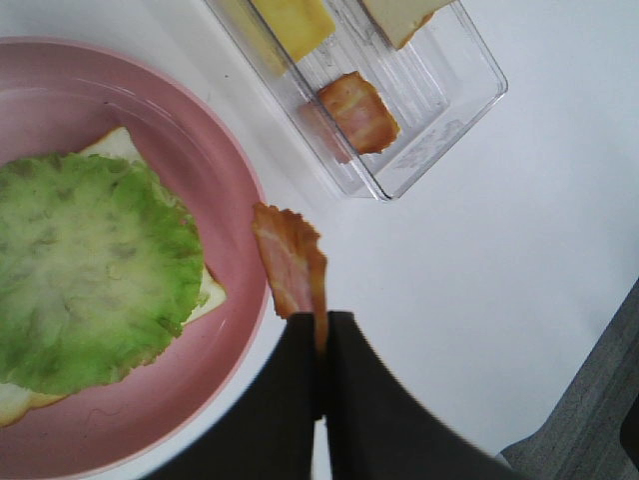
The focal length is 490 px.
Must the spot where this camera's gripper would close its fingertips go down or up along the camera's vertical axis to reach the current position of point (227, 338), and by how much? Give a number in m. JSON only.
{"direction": "down", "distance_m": 0.036}

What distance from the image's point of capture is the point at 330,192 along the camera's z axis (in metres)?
0.336

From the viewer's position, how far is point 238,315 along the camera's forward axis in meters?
0.282

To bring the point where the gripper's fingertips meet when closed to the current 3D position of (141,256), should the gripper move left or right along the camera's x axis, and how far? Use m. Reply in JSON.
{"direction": "left", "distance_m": 0.090}

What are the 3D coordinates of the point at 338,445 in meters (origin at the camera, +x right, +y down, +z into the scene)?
(0.004, 0.039, 0.086)

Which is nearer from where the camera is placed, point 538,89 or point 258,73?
point 258,73

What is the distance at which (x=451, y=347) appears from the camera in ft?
1.224

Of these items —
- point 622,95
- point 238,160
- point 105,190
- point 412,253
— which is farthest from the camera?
point 622,95

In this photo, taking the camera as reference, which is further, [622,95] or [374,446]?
[622,95]

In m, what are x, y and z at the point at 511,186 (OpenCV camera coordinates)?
(0.161, -0.026, 0.409)

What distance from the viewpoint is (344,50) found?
0.344 meters

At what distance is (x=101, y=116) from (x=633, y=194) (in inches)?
18.50

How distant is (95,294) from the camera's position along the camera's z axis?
24.4 centimetres

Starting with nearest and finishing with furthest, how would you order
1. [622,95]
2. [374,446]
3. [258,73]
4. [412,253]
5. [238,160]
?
[374,446], [238,160], [258,73], [412,253], [622,95]

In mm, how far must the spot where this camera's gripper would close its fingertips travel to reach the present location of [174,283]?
156

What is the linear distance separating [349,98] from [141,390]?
0.193 m

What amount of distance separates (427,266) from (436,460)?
31.3cm

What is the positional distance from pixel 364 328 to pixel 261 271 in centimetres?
10.1

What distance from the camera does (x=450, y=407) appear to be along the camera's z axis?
0.370 meters

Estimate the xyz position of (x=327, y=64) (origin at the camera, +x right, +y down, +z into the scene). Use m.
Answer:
(0.007, -0.105, 0.337)

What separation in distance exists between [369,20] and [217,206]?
0.581ft

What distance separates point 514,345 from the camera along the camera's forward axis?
0.401 meters

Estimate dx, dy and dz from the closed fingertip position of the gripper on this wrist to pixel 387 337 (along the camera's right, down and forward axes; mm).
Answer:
(50, 53, 229)

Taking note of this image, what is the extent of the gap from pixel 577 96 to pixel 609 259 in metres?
0.152

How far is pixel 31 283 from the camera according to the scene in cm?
23.3

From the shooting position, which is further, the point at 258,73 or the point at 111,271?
the point at 258,73

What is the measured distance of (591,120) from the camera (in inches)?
17.94
